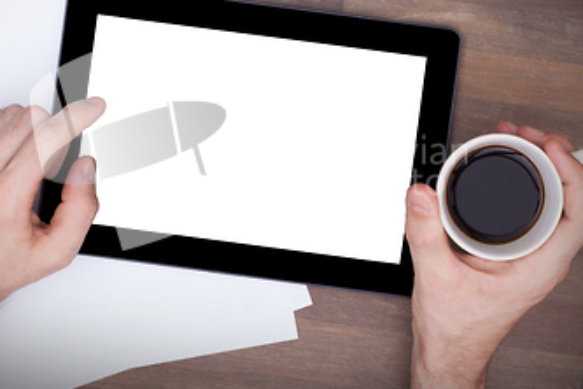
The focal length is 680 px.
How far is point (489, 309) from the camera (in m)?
0.42
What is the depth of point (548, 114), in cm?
45.9
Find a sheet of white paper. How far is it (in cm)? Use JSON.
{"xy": [0, 62], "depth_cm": 47.3}
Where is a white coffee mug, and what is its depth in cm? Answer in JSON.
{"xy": [547, 205], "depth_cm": 37.7}
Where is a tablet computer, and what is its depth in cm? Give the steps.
Pixel: (252, 134)
Edge pixels: (56, 95), (438, 169)
Apparent span = √((438 - 56)² + (169 - 95)²) = 389 px
True span ≈ 25.7 cm
Depth = focal length × true span / apparent span = 680 × 25.7 / 389 = 44.9 cm
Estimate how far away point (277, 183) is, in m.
0.45
